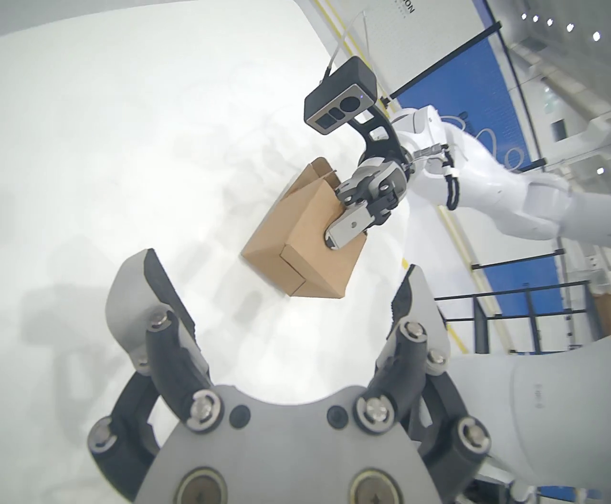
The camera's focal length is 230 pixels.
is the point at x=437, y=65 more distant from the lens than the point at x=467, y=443 Yes.
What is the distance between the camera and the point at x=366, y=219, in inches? Its depth is about 8.8 inches.
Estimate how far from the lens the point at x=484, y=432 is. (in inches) Close to 2.4 inches.
